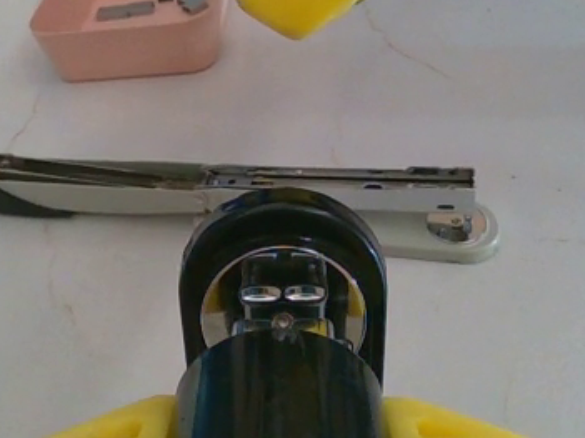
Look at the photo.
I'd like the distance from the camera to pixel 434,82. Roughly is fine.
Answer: 415 mm
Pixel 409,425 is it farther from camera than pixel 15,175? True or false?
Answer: false
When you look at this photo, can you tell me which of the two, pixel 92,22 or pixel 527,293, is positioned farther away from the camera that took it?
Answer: pixel 92,22
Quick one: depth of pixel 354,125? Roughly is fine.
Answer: 393 mm
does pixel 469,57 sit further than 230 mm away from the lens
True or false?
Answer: true
